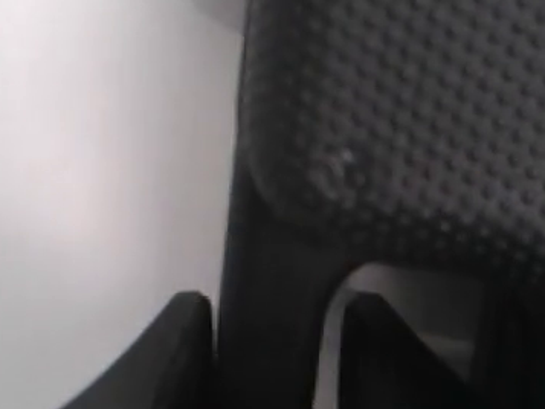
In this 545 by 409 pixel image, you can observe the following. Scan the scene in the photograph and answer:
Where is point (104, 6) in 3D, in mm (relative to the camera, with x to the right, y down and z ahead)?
(-28, -33, 125)

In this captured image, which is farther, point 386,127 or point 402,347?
point 402,347

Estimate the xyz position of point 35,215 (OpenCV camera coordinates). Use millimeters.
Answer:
(-42, 2, 134)

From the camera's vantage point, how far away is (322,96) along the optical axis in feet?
0.229

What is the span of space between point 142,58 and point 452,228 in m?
0.072

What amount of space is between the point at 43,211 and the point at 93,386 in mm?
55

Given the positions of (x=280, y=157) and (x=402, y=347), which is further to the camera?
(x=402, y=347)

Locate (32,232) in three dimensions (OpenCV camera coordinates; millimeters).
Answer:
(-43, 5, 135)

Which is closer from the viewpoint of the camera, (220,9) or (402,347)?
(402,347)

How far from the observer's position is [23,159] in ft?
0.433

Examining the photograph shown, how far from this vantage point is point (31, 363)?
142mm

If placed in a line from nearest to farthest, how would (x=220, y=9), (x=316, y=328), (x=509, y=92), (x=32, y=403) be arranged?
(x=509, y=92) < (x=316, y=328) < (x=220, y=9) < (x=32, y=403)

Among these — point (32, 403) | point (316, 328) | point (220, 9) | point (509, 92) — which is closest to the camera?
point (509, 92)

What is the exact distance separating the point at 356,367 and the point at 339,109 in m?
0.047

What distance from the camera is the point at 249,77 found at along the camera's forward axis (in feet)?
0.239

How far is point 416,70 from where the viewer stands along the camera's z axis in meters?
0.069

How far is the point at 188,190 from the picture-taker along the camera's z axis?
13.1cm

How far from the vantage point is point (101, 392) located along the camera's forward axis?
8.4cm

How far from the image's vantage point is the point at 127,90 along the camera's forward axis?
128mm

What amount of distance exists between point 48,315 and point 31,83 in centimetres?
4.2

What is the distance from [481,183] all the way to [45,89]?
84 mm

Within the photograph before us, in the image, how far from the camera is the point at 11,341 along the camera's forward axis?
14.1cm
